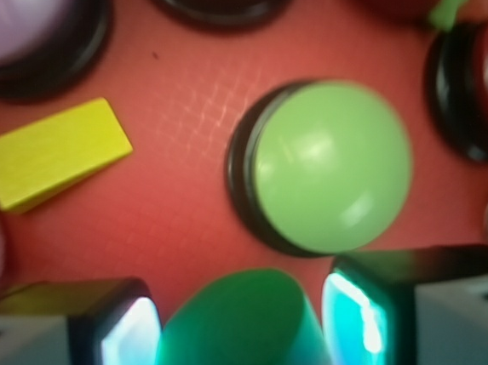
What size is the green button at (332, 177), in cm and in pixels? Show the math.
Actual size ≈ 7.1 cm
Endpoints: (332, 82), (332, 253)
Size in the image = 253 − 82 = 171 px
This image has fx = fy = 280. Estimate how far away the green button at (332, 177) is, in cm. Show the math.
Distance = focal length × actual size / size in the image = 280 × 7.1 / 171 = 11.6 cm
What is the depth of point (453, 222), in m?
0.166
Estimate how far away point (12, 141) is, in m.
0.113
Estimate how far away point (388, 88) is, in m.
0.153
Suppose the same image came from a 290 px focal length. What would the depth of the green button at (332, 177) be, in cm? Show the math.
Distance = focal length × actual size / size in the image = 290 × 7.1 / 171 = 12.0 cm
